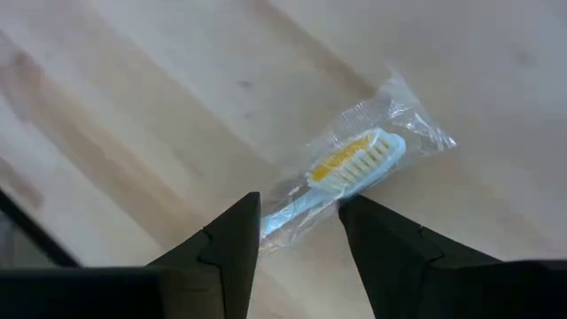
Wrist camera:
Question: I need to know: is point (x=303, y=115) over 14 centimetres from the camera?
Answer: no

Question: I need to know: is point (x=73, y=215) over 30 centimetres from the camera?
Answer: no

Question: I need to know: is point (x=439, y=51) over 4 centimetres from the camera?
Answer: yes

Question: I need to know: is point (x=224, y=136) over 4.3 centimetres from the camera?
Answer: yes

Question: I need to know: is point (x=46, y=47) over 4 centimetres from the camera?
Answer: yes

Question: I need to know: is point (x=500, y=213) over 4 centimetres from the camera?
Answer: yes

